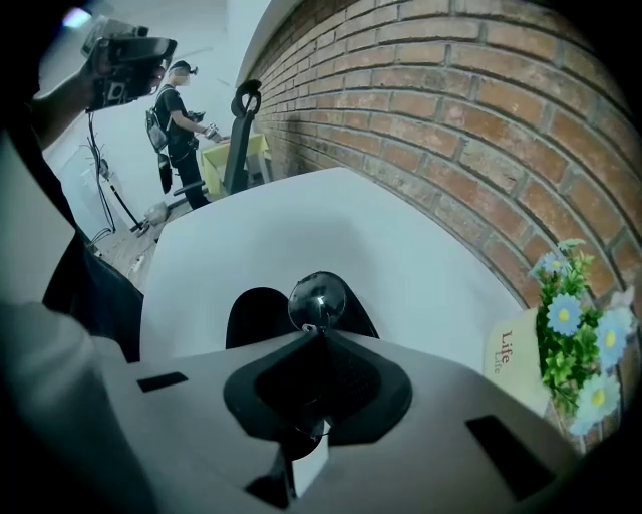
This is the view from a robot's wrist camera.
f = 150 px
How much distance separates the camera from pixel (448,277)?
Relative to the camera, pixel (448,277) sits at a depth of 8.2 inches.
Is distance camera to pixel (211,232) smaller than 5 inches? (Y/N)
N
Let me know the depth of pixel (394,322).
Relative to the camera, pixel (394,322) sits at a depth of 6.8 inches.
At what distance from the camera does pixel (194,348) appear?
Pixel (194,348) is at a depth of 5.7 inches.
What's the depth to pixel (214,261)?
In camera coordinates, pixel (214,261) has a depth of 9.1 inches.
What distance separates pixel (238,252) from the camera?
The distance between the camera and pixel (238,252) comes out to 9.6 inches.
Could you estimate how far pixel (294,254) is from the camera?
Relative to the camera, pixel (294,254) sits at a depth of 9.5 inches.
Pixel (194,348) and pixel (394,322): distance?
Going straight from pixel (194,348) to pixel (394,322) covers 10.4 inches.
